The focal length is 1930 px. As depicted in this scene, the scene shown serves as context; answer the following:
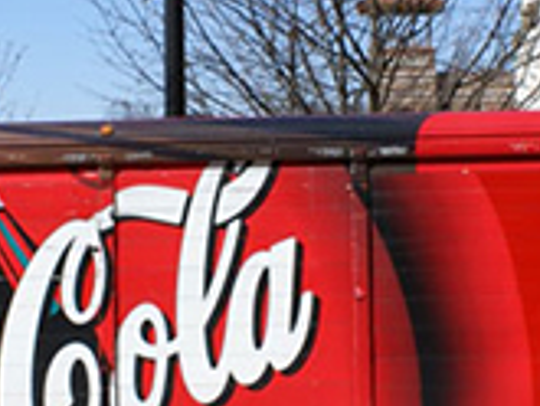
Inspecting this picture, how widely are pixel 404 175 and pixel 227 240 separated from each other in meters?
0.81

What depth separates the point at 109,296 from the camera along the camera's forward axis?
27.3 ft

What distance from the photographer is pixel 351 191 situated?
328 inches

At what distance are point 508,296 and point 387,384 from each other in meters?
0.64

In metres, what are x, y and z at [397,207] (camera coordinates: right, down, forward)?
(0.54, 0.02, 8.31)

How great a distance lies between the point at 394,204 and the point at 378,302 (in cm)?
43

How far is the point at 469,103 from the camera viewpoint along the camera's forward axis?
17.0 m

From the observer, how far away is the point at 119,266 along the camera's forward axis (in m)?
8.35

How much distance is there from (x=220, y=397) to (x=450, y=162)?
55.4 inches

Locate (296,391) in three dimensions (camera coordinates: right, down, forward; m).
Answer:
(0.11, 0.81, 8.24)

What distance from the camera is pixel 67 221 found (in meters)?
8.39

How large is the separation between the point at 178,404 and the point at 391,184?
131 cm

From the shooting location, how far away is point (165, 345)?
830cm

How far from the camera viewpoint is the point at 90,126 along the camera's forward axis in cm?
844

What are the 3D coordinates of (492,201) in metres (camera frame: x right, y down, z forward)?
(0.95, 0.00, 8.30)

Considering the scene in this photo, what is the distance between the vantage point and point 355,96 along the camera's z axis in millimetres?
16577

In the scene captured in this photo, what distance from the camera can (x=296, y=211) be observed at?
8.33 meters
